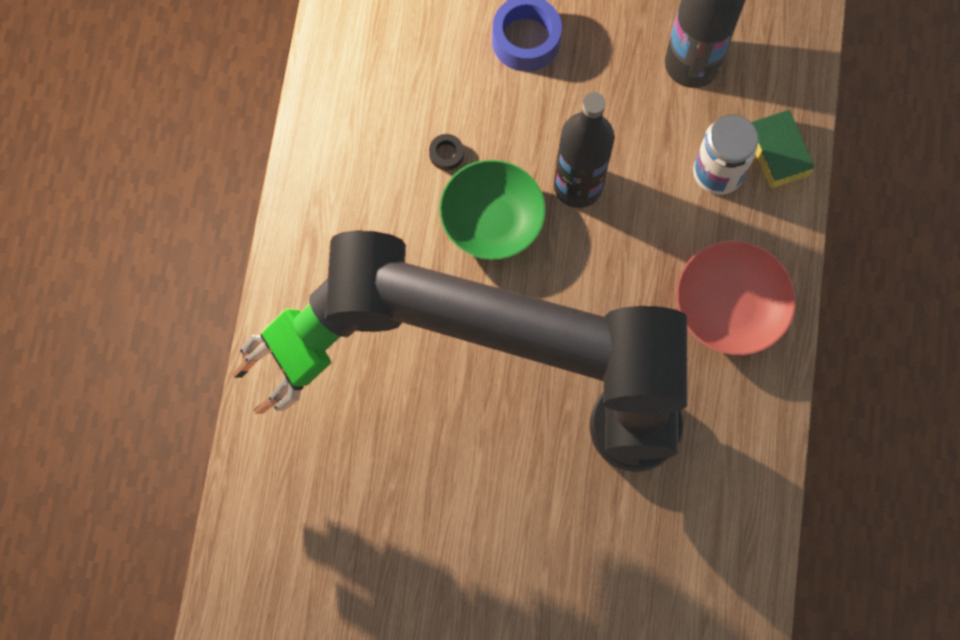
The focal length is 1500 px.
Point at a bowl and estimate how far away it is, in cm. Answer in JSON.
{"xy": [492, 209], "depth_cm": 226.6}
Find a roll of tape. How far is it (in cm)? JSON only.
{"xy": [521, 55], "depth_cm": 228.8}
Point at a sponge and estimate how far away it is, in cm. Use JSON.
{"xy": [782, 149], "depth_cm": 226.1}
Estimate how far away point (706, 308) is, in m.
2.23
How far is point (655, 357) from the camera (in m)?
1.76
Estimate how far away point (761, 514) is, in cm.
214.5
